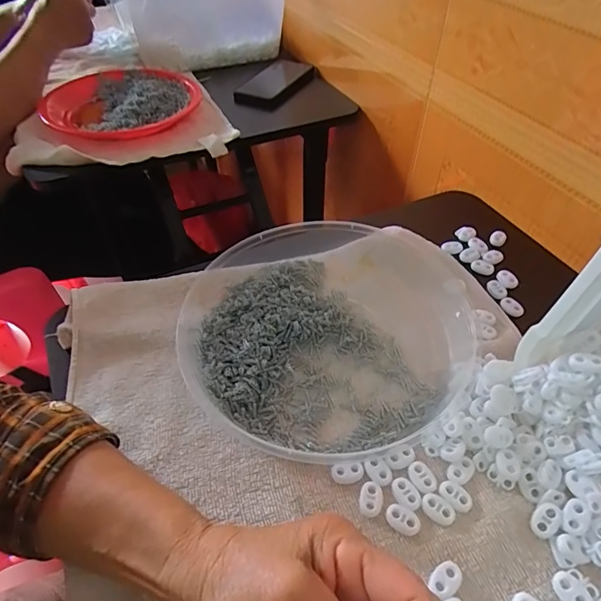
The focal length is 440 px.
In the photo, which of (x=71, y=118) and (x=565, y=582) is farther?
(x=71, y=118)

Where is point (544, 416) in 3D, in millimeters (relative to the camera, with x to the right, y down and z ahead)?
(172, 82, 305)

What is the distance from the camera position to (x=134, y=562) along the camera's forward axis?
22.1cm

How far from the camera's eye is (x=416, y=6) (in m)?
0.874

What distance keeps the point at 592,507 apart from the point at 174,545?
0.253 m

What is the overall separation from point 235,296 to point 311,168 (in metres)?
0.473

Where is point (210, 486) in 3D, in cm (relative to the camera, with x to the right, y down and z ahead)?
(-6.1, 12.8, 29.7)

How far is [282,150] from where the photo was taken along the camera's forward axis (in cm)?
125.2

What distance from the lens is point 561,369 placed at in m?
0.310

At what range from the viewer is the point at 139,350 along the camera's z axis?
1.239 ft

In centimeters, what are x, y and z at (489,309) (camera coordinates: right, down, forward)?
(17.6, 0.9, 40.6)

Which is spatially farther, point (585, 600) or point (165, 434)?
point (165, 434)

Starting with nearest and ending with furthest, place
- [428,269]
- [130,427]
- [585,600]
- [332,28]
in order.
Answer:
[585,600], [130,427], [428,269], [332,28]

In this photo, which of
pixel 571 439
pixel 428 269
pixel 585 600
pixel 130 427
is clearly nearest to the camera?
pixel 585 600

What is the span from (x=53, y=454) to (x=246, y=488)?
0.121 m

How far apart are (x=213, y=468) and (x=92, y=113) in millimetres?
650

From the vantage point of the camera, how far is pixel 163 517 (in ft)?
0.742

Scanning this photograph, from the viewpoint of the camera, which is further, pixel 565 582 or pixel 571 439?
pixel 571 439

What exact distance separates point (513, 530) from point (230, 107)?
0.759 metres

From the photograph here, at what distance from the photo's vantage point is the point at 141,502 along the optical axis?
234mm

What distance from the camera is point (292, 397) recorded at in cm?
34.3

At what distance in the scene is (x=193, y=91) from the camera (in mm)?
742

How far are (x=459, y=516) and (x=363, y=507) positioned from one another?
0.062 m
